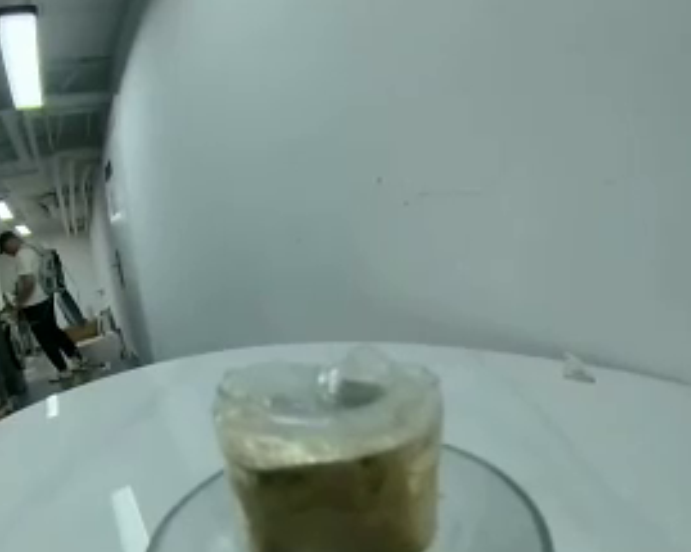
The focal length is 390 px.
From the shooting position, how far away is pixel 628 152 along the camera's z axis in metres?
0.329

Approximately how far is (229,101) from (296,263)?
54.6 centimetres

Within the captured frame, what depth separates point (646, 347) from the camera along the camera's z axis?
1.028 ft

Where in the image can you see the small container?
(340, 535)

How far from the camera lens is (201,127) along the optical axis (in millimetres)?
1297

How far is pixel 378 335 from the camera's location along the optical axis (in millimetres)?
651

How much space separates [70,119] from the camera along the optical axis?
12.015 ft

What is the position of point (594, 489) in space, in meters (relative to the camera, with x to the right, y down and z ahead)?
(0.139, 0.106, 0.166)

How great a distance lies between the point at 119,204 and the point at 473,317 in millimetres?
3123

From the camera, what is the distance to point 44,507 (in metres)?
0.184

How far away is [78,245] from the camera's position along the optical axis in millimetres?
4548

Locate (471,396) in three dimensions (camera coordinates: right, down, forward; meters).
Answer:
(0.107, 0.097, 0.307)

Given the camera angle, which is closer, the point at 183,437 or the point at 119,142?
the point at 183,437

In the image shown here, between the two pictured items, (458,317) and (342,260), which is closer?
(458,317)

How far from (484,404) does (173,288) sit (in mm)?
1809

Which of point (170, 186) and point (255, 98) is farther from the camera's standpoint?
point (170, 186)

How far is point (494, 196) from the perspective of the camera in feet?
1.491

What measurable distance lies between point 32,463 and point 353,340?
545 mm
